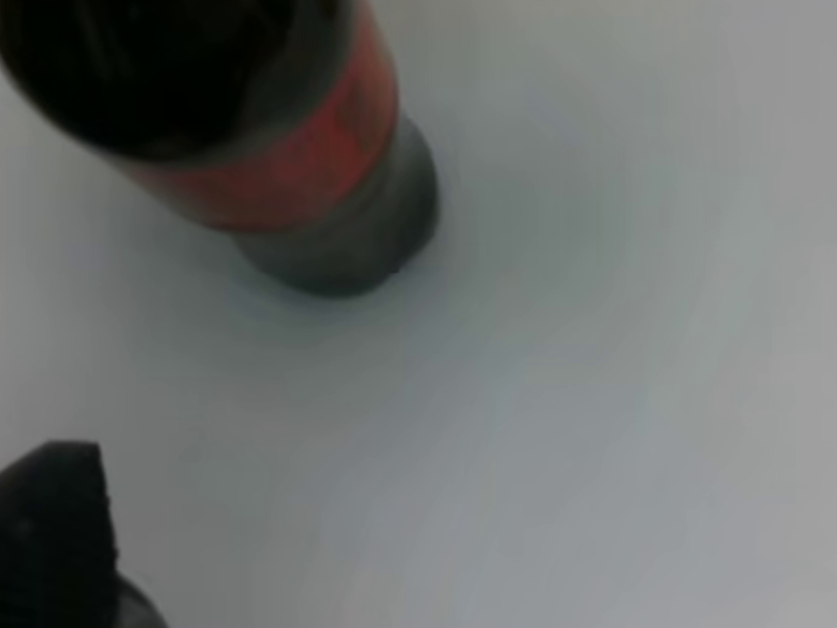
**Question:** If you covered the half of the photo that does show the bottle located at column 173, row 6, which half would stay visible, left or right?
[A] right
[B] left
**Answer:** [A] right

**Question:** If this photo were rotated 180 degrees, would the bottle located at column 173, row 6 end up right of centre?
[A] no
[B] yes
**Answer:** [B] yes

